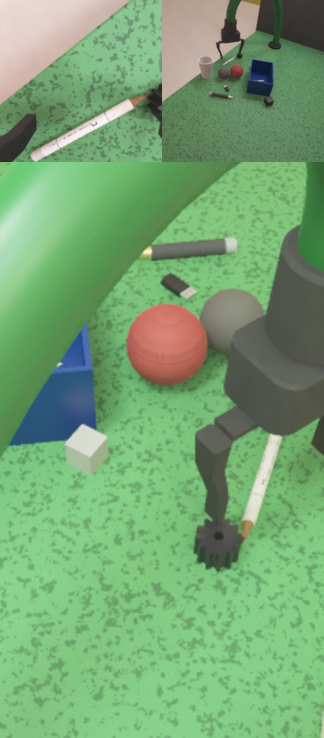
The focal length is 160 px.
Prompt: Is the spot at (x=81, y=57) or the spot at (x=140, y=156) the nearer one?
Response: The spot at (x=81, y=57).

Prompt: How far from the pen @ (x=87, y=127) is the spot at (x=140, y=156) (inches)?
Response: 2.8 in.

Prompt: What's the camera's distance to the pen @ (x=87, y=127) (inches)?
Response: 5.4 in.

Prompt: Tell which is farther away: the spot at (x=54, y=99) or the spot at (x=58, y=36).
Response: The spot at (x=58, y=36).

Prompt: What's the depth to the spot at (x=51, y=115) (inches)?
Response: 5.7 in.

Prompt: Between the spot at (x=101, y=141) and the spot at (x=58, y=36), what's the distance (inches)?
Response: 35.5 in.

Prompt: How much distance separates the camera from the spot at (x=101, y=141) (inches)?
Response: 6.0 in.

